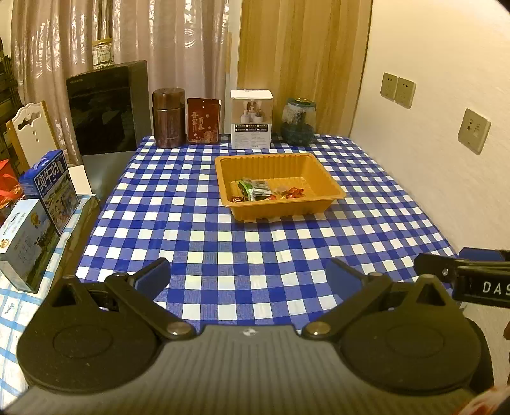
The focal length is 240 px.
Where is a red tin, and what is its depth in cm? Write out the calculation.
Position in the image: (203, 120)
Opposite edges: (187, 120), (219, 121)
Size in the image = √((219 - 187)² + (121 - 120)²) = 32 px
Actual size ≈ 10.7 cm
Depth = focal length · actual size / size in the image = 240 · 10.7 / 32 = 80.2 cm
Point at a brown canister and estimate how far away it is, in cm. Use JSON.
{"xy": [168, 118], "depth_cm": 71.6}
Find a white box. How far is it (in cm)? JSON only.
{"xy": [252, 118], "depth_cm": 73.8}
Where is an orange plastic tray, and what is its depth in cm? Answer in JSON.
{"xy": [331, 187], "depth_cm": 54.2}
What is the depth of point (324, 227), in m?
0.511
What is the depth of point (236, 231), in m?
0.490
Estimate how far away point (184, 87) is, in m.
1.529
